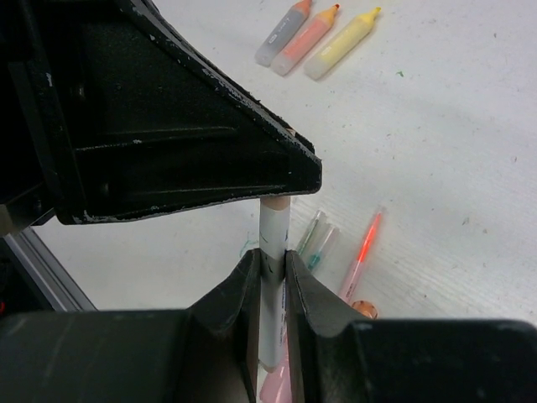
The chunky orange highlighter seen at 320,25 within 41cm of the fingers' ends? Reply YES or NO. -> YES
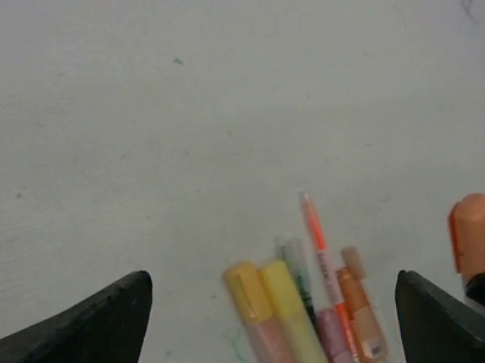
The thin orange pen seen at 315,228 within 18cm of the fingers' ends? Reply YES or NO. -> NO
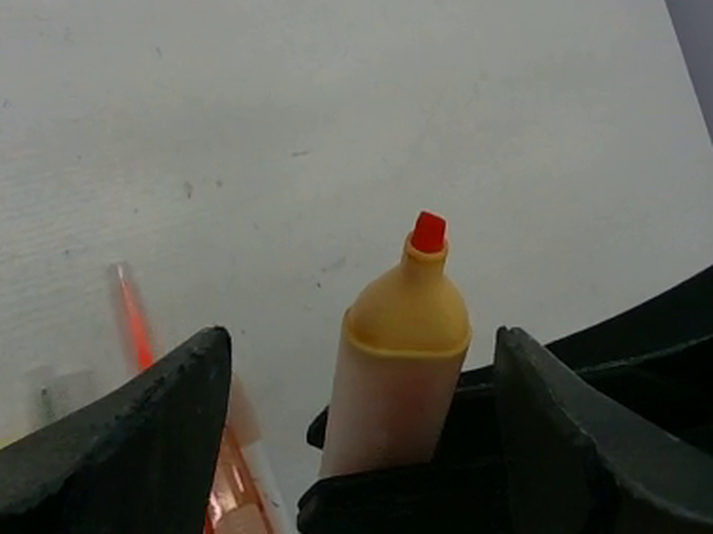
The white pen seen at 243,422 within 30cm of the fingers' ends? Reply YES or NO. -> YES
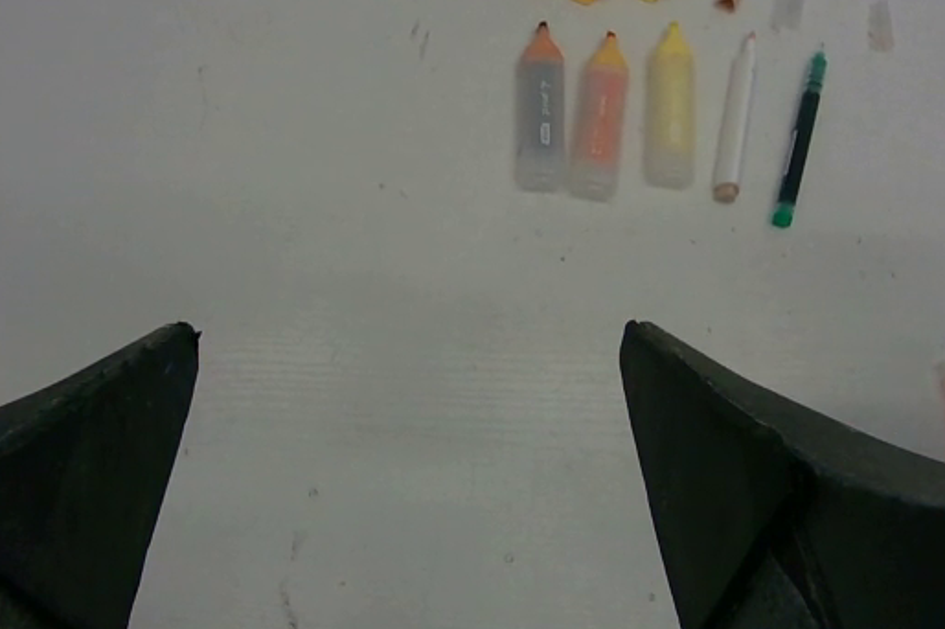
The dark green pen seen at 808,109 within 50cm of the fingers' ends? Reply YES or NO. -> YES
